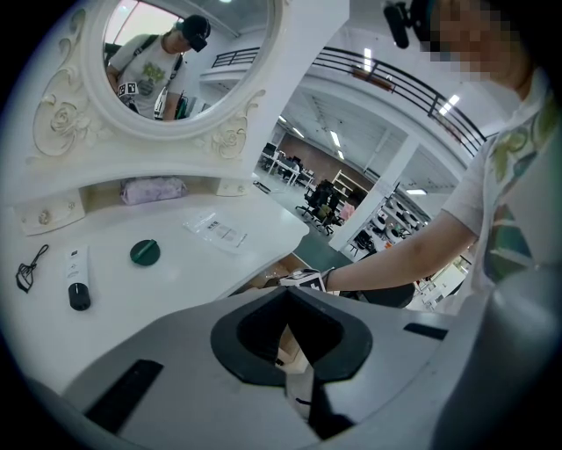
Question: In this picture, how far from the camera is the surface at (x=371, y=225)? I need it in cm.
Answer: Approx. 208.0 cm

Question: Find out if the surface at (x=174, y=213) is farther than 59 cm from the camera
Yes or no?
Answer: No

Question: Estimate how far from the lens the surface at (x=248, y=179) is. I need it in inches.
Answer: Approx. 19.3 in

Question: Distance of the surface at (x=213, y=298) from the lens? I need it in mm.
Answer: Approx. 189 mm

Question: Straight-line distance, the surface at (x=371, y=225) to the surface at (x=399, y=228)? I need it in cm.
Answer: Approx. 52.0 cm

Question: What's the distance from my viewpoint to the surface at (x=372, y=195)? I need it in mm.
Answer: Approx. 1915 mm

